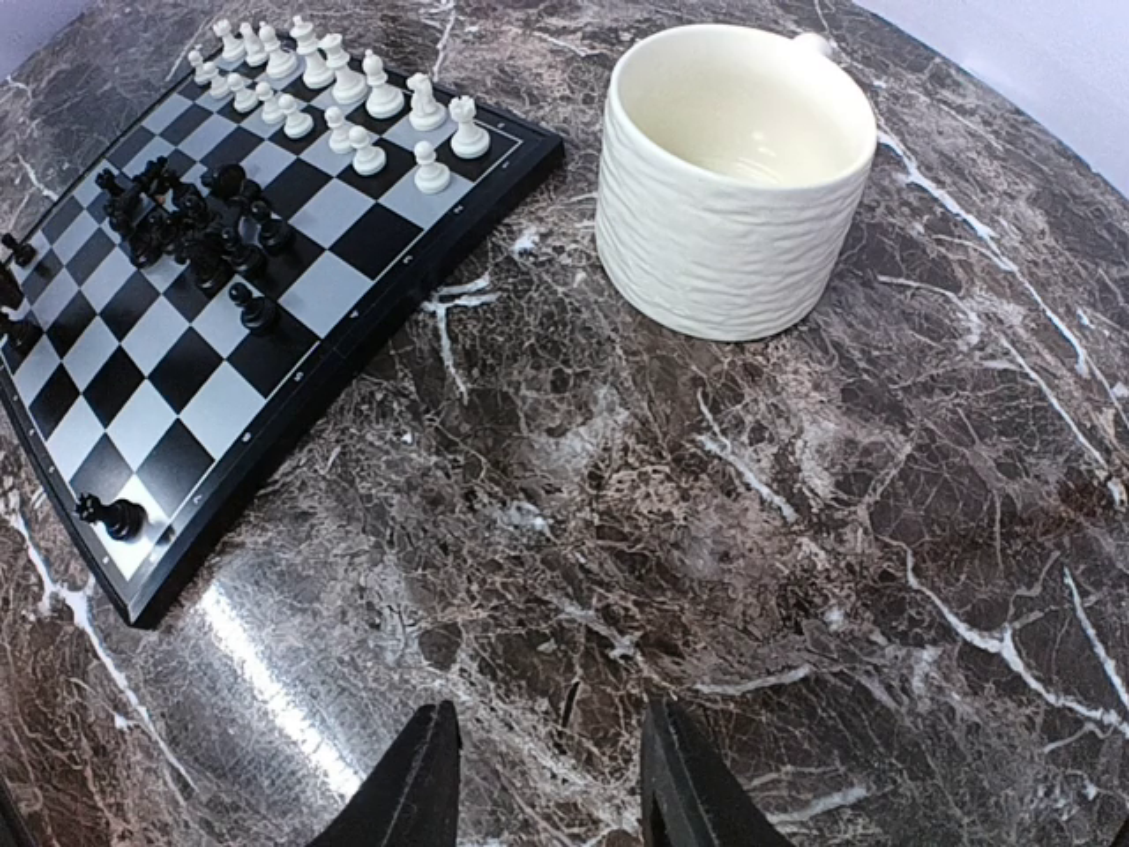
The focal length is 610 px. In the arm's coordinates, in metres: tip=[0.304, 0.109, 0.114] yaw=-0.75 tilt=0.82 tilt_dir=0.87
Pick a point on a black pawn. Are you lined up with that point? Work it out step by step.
Black pawn: at (124, 519)
Spot straight below the gripper: (567, 691)
Error right in the picture ~ -0.174 m
Error up in the picture ~ 0.052 m
Picture right, in the arm's axes = (cos(yaw), sin(yaw)) = (cos(-0.75), sin(-0.75)) = (0.732, -0.682)
Picture up, in the arm's axes = (-sin(yaw), cos(yaw)) = (0.682, 0.732)
Move = error right * picture right + error up * picture up = -0.174 * (0.732, -0.682) + 0.052 * (0.682, 0.732) = (-0.092, 0.157) m
Goal = tip + move = (0.304, 0.109) + (-0.092, 0.157) = (0.212, 0.266) m
Length of the move = sqrt((-0.092)**2 + 0.157**2) = 0.182 m
Lined up (within 0.02 m)? 0.182 >= 0.02, so no
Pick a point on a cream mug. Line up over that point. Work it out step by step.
Cream mug: at (734, 163)
Spot straight below the gripper: (567, 691)
Error right in the picture ~ 0.073 m
Error up in the picture ~ 0.196 m
Picture right, in the arm's axes = (cos(yaw), sin(yaw)) = (cos(-0.75), sin(-0.75)) = (0.732, -0.682)
Picture up, in the arm's axes = (-sin(yaw), cos(yaw)) = (0.682, 0.732)
Move = error right * picture right + error up * picture up = 0.073 * (0.732, -0.682) + 0.196 * (0.682, 0.732) = (0.187, 0.094) m
Goal = tip + move = (0.304, 0.109) + (0.187, 0.094) = (0.491, 0.203) m
Length of the move = sqrt(0.187**2 + 0.094**2) = 0.209 m
Lined up to begin with (within 0.02 m)? 0.209 >= 0.02, so no
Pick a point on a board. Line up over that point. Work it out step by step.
Board: at (147, 401)
Spot straight below the gripper: (567, 691)
Error right in the picture ~ -0.182 m
Error up in the picture ~ 0.107 m
Picture right, in the arm's axes = (cos(yaw), sin(yaw)) = (cos(-0.75), sin(-0.75)) = (0.732, -0.682)
Picture up, in the arm's axes = (-sin(yaw), cos(yaw)) = (0.682, 0.732)
Move = error right * picture right + error up * picture up = -0.182 * (0.732, -0.682) + 0.107 * (0.682, 0.732) = (-0.060, 0.202) m
Goal = tip + move = (0.304, 0.109) + (-0.060, 0.202) = (0.244, 0.311) m
Length of the move = sqrt((-0.060)**2 + 0.202**2) = 0.211 m
Lined up to begin with (within 0.02 m)? 0.211 >= 0.02, so no
